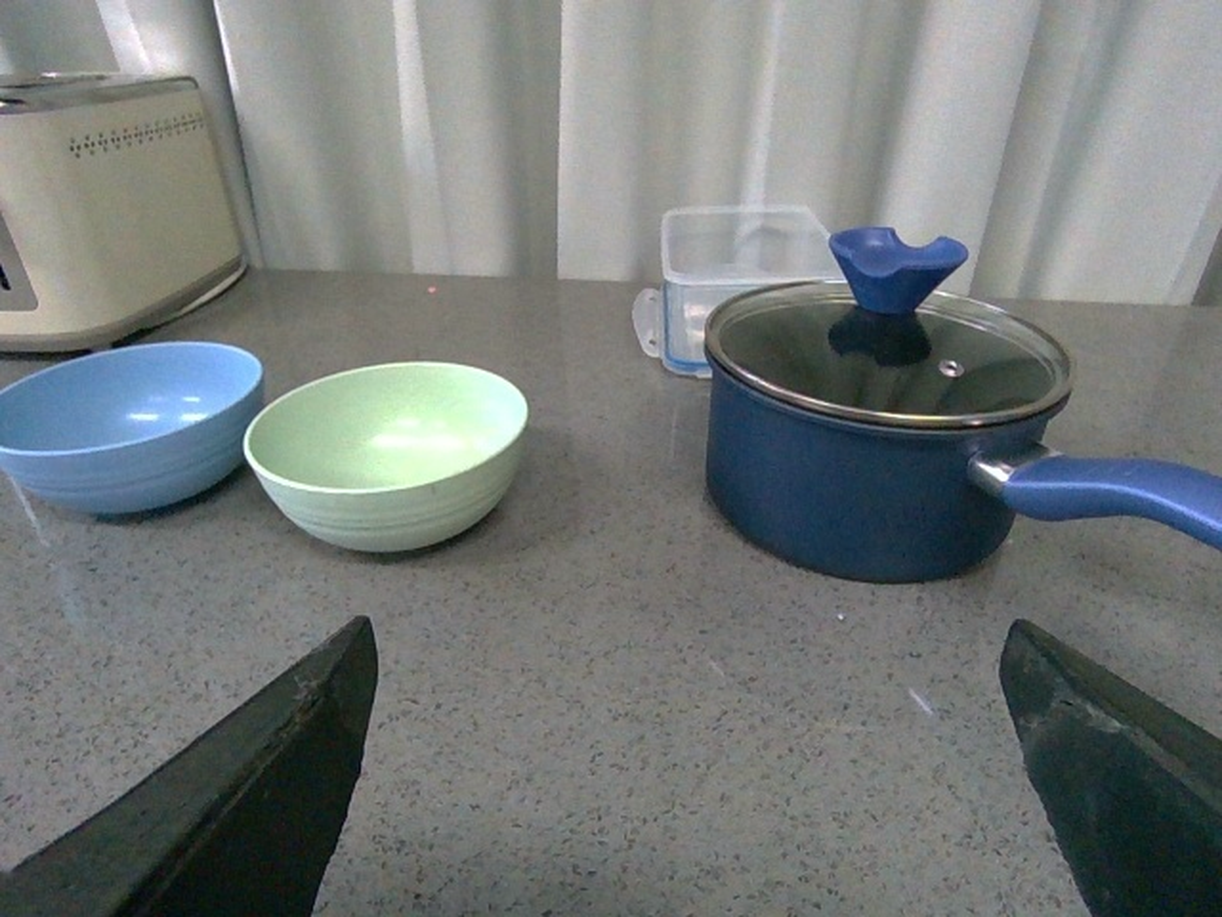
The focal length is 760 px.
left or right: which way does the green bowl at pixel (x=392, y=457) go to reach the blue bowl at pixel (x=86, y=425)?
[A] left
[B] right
[A]
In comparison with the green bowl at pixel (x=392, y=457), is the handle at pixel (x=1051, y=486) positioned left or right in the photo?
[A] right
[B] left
[A]
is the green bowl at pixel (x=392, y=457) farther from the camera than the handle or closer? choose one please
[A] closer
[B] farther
[B]
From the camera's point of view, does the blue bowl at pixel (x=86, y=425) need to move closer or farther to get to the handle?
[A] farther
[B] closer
[B]
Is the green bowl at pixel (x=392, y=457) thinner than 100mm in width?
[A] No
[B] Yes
[A]
